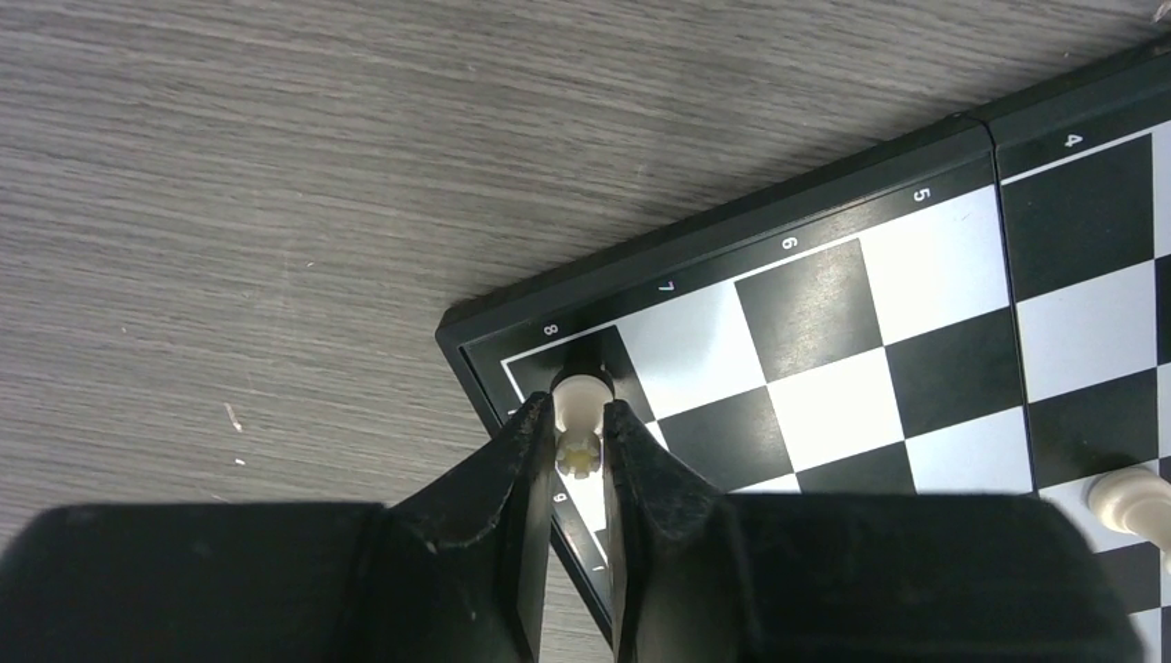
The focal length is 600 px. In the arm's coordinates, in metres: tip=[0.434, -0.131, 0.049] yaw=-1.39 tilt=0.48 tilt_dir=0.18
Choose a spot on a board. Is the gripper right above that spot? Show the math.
Board: at (884, 332)
Spot straight below the gripper: (575, 393)
Gap right in the picture ≈ 0.080 m
Gap up in the picture ≈ 0.015 m
Picture right, in the arm's axes = (cos(yaw), sin(yaw)) = (cos(-1.39), sin(-1.39)) = (0.180, -0.984)
Picture up, in the arm's axes = (-sin(yaw), cos(yaw)) = (0.984, 0.180)
Move = gap right × picture right + gap up × picture up = 0.080 × (0.180, -0.984) + 0.015 × (0.984, 0.180) = (0.029, -0.076) m
Goal = tip + move = (0.434, -0.131) + (0.029, -0.076) = (0.463, -0.207) m
Length of the move = √(0.029² + (-0.076)²) = 0.081 m
Lined up (within 0.02 m)? 0.081 ≥ 0.02, so no
